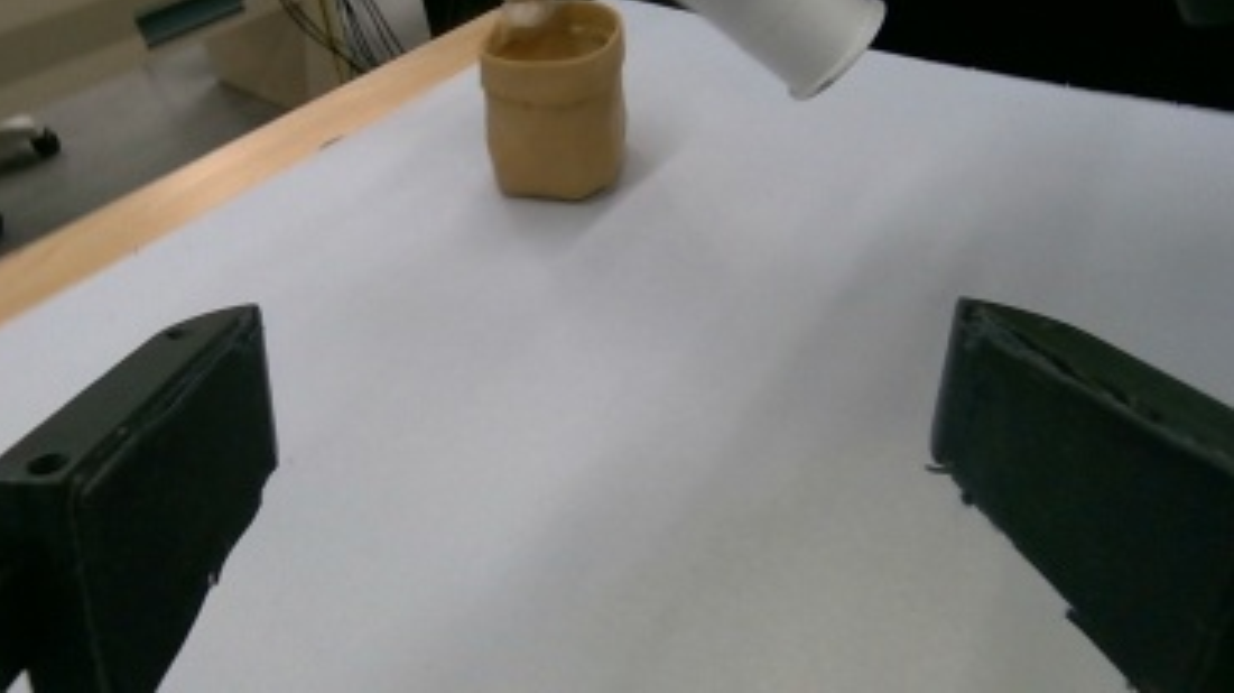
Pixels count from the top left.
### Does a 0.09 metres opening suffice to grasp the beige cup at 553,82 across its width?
Yes

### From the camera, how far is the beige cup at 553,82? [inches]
12.6 inches

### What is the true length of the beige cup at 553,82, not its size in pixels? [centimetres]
9.1 centimetres

